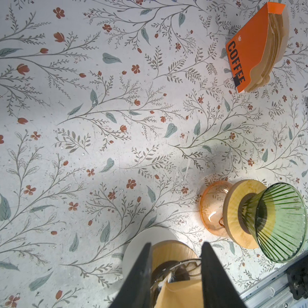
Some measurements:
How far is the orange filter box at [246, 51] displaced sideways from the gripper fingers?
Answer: 6.0 inches to the right
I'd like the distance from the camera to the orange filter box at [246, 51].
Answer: About 14.2 inches
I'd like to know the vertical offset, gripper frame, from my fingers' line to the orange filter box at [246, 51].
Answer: 4.2 inches up
